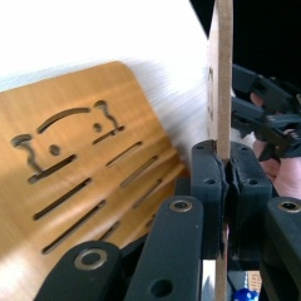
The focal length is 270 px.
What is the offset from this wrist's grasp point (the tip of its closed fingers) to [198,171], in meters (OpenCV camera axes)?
(-0.012, -0.001, -0.022)

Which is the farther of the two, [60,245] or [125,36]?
[125,36]

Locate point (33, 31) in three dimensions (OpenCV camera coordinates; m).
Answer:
(-0.067, -0.069, 0.171)

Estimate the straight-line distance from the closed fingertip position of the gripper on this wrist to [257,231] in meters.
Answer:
0.037

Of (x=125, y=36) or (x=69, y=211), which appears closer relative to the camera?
(x=69, y=211)

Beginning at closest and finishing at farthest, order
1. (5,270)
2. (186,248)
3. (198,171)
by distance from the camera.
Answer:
(186,248), (198,171), (5,270)

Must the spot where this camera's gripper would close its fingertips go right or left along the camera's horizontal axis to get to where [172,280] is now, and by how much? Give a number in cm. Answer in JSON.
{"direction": "left", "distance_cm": 2.4}

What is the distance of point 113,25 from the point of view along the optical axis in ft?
0.717

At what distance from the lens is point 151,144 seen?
0.201 meters

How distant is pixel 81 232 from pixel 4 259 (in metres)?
0.035

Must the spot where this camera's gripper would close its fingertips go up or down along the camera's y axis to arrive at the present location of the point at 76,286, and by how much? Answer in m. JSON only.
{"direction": "down", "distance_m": 0.018}

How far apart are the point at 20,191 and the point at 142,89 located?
111 millimetres

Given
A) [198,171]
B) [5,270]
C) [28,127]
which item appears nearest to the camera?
[198,171]

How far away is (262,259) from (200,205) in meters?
0.025

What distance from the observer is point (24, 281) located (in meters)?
0.127

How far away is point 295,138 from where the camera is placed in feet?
0.643

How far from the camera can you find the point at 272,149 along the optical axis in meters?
0.226

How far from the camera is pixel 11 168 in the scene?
0.445 ft

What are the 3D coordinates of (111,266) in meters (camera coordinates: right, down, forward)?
(-0.008, 0.024, 0.058)

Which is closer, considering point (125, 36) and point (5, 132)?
point (5, 132)

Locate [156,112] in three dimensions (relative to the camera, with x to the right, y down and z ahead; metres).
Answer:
(0.006, -0.031, 0.226)

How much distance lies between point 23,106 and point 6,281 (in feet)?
0.262

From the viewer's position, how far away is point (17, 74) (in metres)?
0.157

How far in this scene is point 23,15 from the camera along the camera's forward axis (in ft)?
0.555

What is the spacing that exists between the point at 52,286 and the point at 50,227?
9.1 cm

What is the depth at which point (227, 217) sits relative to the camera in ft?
0.287

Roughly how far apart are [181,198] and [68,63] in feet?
0.451
